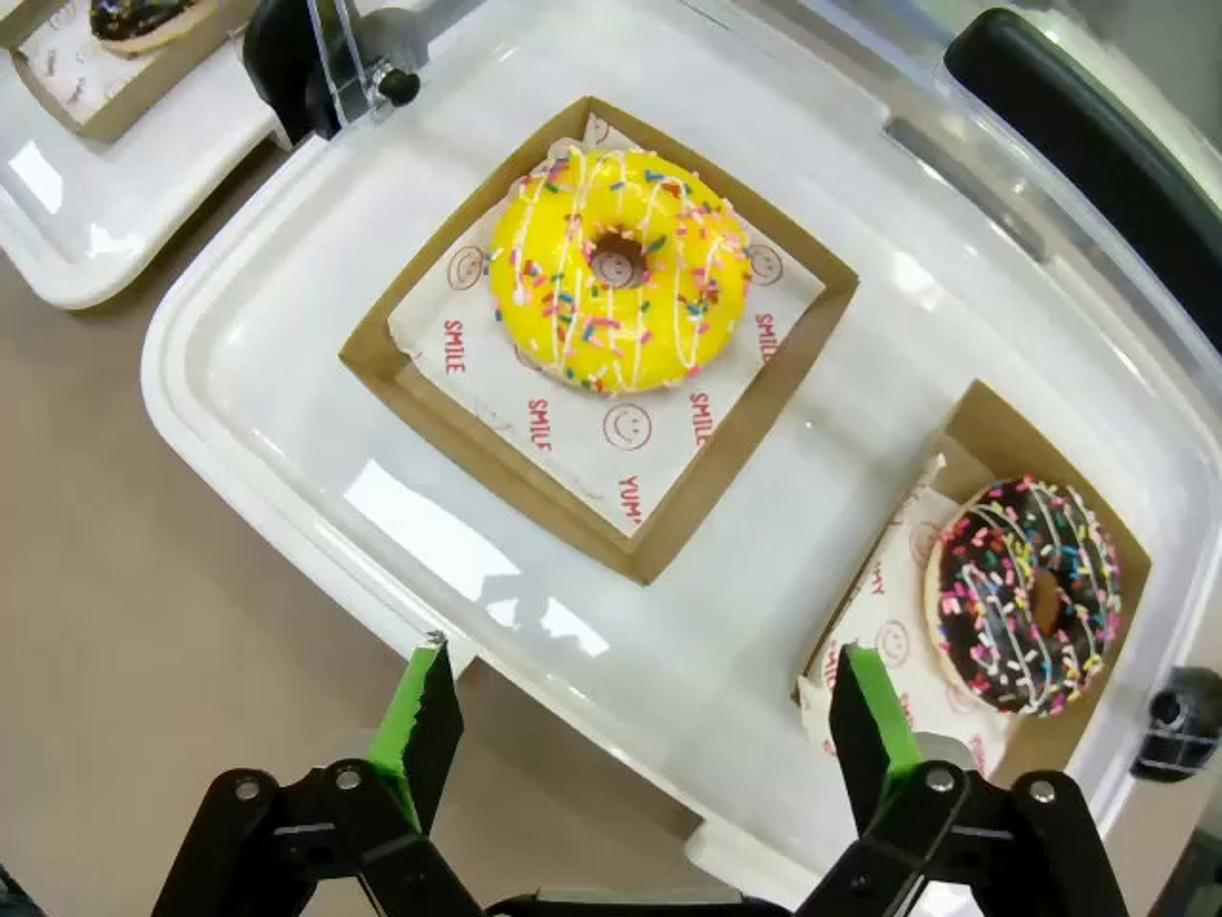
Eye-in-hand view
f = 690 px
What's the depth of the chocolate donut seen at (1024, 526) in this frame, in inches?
9.0

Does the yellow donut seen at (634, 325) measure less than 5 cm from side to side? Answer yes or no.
no

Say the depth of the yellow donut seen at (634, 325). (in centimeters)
22.8

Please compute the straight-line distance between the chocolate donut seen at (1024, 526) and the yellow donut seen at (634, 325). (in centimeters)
16.3

